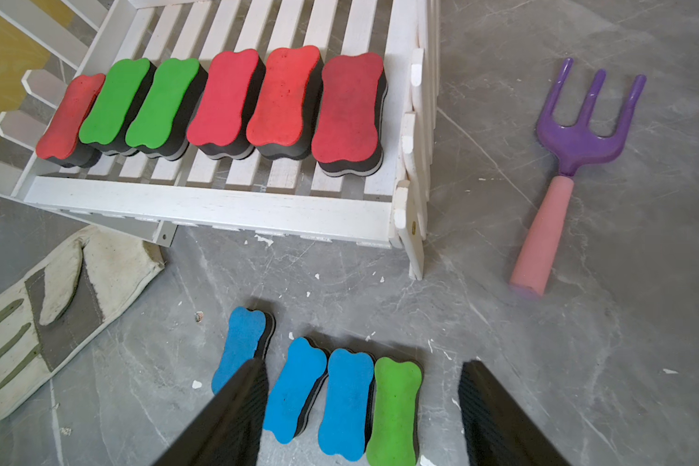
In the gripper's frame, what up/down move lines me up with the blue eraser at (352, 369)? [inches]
In the end effector's frame, the vertical correction needed to align with the blue eraser at (352, 369) is 5.8in down.

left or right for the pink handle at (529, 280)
Right, I think.

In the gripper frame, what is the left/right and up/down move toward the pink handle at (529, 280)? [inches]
It's 5.3in right and 3.0in down in the gripper's frame.

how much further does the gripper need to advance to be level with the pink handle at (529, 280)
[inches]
About 5.3in along the axis.

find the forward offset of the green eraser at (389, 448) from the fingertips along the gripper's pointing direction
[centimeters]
The green eraser at (389, 448): 6.9cm.

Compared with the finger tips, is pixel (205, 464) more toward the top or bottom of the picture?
Pixel (205, 464) is nearer the bottom of the picture than the finger tips.

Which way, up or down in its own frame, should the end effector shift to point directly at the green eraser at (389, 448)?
It's down in the gripper's frame.

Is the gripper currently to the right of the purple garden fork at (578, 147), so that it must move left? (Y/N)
N

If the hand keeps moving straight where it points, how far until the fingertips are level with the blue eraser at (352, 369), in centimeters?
11.1cm more.

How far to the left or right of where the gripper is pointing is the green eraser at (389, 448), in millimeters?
23mm right, approximately.

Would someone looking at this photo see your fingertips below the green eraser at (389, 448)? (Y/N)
N.

